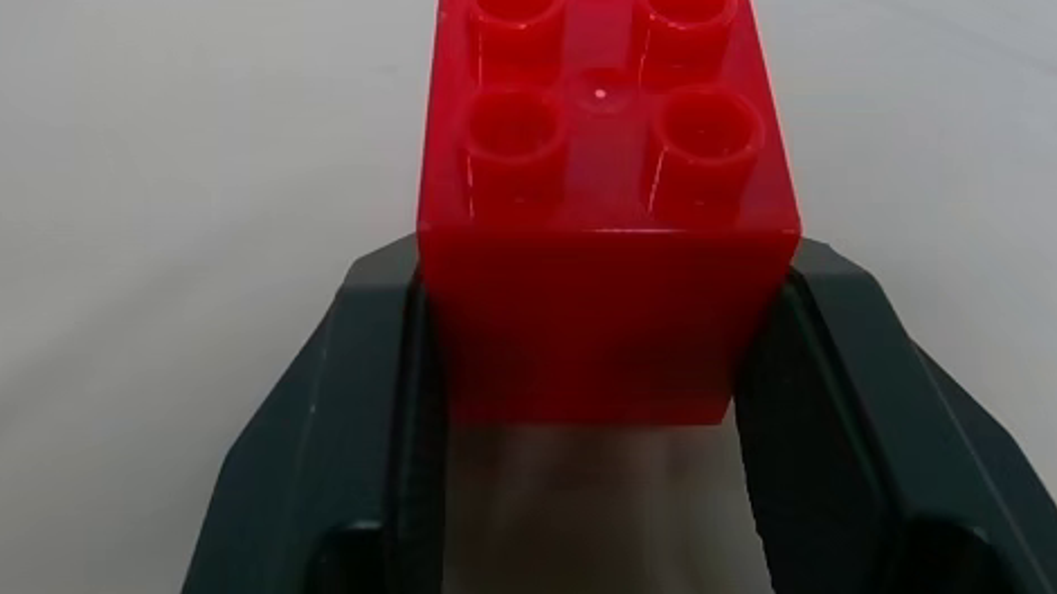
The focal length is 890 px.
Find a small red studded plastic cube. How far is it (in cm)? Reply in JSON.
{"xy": [608, 223], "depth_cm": 7.0}
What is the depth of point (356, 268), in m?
0.08
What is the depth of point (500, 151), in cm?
7.3
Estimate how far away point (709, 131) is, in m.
0.07
